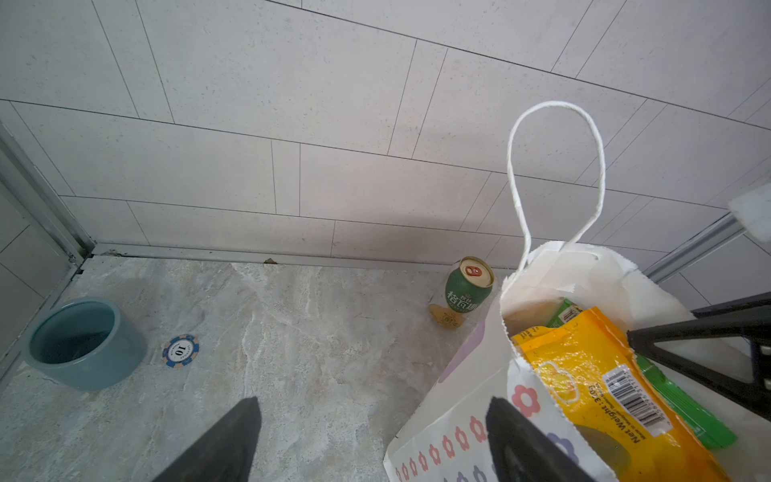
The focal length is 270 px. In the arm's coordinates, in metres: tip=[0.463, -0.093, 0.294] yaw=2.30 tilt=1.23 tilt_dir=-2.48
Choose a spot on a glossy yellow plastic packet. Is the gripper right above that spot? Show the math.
Glossy yellow plastic packet: at (592, 376)
Going straight down, the gripper lands: below the picture
Error right in the picture ≈ 0.228 m
Error up in the picture ≈ 0.066 m
Picture right, in the arm's axes = (cos(yaw), sin(yaw)) = (cos(2.30), sin(2.30)) = (-0.666, 0.746)
Picture up, in the arm's axes = (-sin(yaw), cos(yaw)) = (-0.746, -0.666)
Move = error right · picture right + error up · picture up = 0.228 · (-0.666, 0.746) + 0.066 · (-0.746, -0.666) = (-0.201, 0.126) m
Target = tip + move = (0.463, -0.093) + (-0.201, 0.126) = (0.262, 0.033) m
Length of the move = √((-0.201)² + 0.126²) = 0.237 m
Lined up (within 0.02 m)? 0.237 ≥ 0.02, so no
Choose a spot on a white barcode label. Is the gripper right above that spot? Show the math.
White barcode label: at (633, 399)
Going straight down, the gripper lands: below the picture
Error right in the picture ≈ 0.253 m
Error up in the picture ≈ 0.048 m
Picture right, in the arm's axes = (cos(yaw), sin(yaw)) = (cos(2.30), sin(2.30)) = (-0.666, 0.746)
Picture up, in the arm's axes = (-sin(yaw), cos(yaw)) = (-0.746, -0.666)
Move = error right · picture right + error up · picture up = 0.253 · (-0.666, 0.746) + 0.048 · (-0.746, -0.666) = (-0.204, 0.157) m
Target = tip + move = (0.463, -0.093) + (-0.204, 0.157) = (0.259, 0.064) m
Length of the move = √((-0.204)² + 0.157²) = 0.257 m
Lined up (within 0.02 m)? 0.257 ≥ 0.02, so no
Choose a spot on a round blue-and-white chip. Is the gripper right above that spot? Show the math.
Round blue-and-white chip: at (180, 350)
Going straight down, the gripper lands: below the picture
Error right in the picture ≈ -0.197 m
Error up in the picture ≈ 0.135 m
Picture right, in the arm's axes = (cos(yaw), sin(yaw)) = (cos(2.30), sin(2.30)) = (-0.666, 0.746)
Picture up, in the arm's axes = (-sin(yaw), cos(yaw)) = (-0.746, -0.666)
Move = error right · picture right + error up · picture up = -0.197 · (-0.666, 0.746) + 0.135 · (-0.746, -0.666) = (0.030, -0.237) m
Target = tip + move = (0.463, -0.093) + (0.030, -0.237) = (0.493, -0.330) m
Length of the move = √(0.030² + (-0.237)²) = 0.239 m
Lined up (within 0.02 m)? 0.239 ≥ 0.02, so no
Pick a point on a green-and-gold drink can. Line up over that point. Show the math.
Green-and-gold drink can: at (467, 292)
Going straight down, the gripper lands: below the picture
Error right in the picture ≈ 0.182 m
Error up in the picture ≈ 0.206 m
Picture right, in the arm's axes = (cos(yaw), sin(yaw)) = (cos(2.30), sin(2.30)) = (-0.666, 0.746)
Picture up, in the arm's axes = (-sin(yaw), cos(yaw)) = (-0.746, -0.666)
Move = error right · picture right + error up · picture up = 0.182 · (-0.666, 0.746) + 0.206 · (-0.746, -0.666) = (-0.275, -0.001) m
Target = tip + move = (0.463, -0.093) + (-0.275, -0.001) = (0.188, -0.094) m
Length of the move = √((-0.275)² + (-0.001)²) = 0.275 m
Lined up before moving (within 0.02 m)? 0.275 ≥ 0.02, so no
